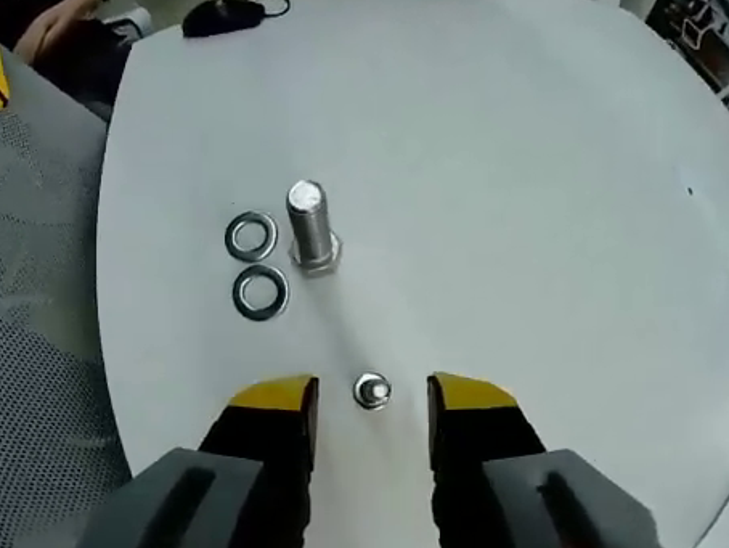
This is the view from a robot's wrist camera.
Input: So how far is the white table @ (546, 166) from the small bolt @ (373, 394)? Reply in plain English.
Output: Around 22.7 centimetres.
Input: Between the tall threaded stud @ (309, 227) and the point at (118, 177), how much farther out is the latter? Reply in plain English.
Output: Close to 7.0 centimetres.
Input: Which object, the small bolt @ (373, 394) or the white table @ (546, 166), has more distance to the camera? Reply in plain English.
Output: The white table is further.
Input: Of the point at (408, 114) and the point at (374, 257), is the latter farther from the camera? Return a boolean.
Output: false
